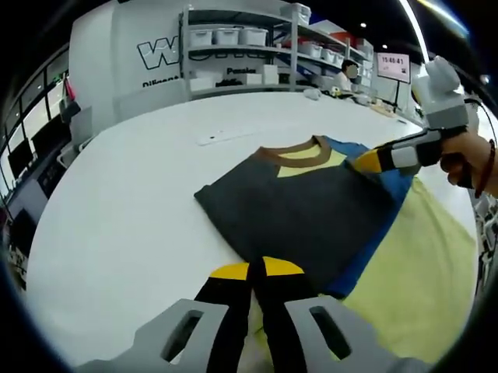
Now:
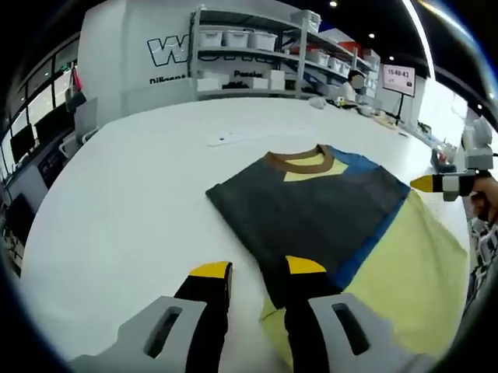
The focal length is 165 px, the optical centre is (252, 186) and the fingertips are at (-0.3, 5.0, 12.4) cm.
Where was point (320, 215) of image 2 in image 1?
[317, 212]
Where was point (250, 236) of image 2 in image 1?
[238, 237]
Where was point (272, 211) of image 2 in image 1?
[266, 210]
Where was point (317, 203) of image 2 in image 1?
[314, 197]
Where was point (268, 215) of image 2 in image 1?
[261, 214]
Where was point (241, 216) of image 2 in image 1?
[231, 217]
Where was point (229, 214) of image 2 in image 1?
[217, 215]
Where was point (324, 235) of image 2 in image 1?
[322, 234]
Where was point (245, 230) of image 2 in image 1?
[233, 231]
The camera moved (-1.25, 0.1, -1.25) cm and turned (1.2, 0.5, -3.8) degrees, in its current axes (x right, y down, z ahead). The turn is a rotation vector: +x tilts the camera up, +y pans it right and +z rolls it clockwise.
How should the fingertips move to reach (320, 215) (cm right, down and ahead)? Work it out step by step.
Same point in image 1: (317, 212)
Lens distortion: small
With the camera's turn undone = (317, 212) rotated by (-1.2, -0.5, 3.8) degrees = (314, 220)
Parallax in x = 314 - 320 = -6 px, too small to triangulate
Depth by eye ~ 16.8 cm
Right of the camera ~ 7.4 cm
Down from the camera ~ 3.2 cm
Offset = (right, down, depth) - fingertips = (7.4, 3.2, 16.8) - (-0.3, 5.0, 12.4) = (7.7, -1.8, 4.4) cm
Between the fingers? no
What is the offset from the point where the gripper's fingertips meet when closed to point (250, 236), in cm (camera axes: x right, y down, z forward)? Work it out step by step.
Same point in image 1: (238, 237)
Lens distortion: small
With the camera's turn undone = (238, 237) rotated by (-1.2, -0.5, 3.8) degrees = (233, 240)
Parallax in x = 233 - 250 = -17 px
Pixels from centre = 233 - 252 = -19 px
Depth = (focal length * move right - pixels from centre * move ahead) / parallax = (165 * (-1.25) - (-19) * (-1.25)) / (-17) = (-206.25 - 23.75) / (-17) = -230 / (-17) = 13.5 cm
Right of the camera ~ -0.1 cm
Down from the camera ~ 4.3 cm
Offset = (right, down, depth) - fingertips = (-0.1, 4.3, 13.5) - (-0.3, 5.0, 12.4) = (0.2, -0.7, 1.1) cm
Between the fingers? maybe
